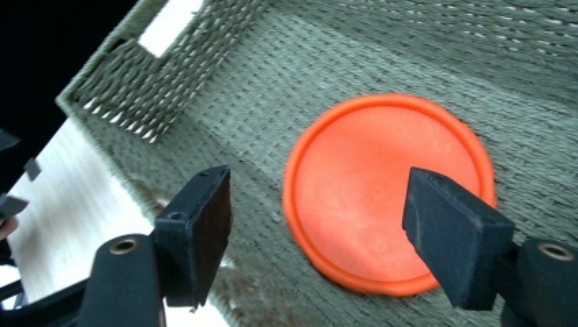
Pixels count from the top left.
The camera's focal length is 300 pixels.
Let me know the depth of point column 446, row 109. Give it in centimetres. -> roughly 24.1 centimeters
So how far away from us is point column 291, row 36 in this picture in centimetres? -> roughly 33.8 centimeters
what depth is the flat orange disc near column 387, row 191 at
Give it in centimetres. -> roughly 22.4 centimeters
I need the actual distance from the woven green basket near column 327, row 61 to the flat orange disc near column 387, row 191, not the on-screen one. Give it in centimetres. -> roughly 15.4 centimeters
